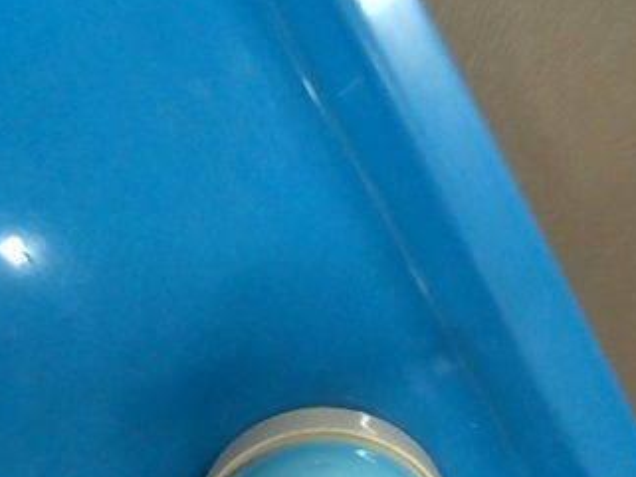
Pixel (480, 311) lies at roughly 6.2 inches from the camera.
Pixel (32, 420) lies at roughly 7.1 inches from the camera.
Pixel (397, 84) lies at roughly 5.7 inches from the camera.
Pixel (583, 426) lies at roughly 5.9 inches from the camera.
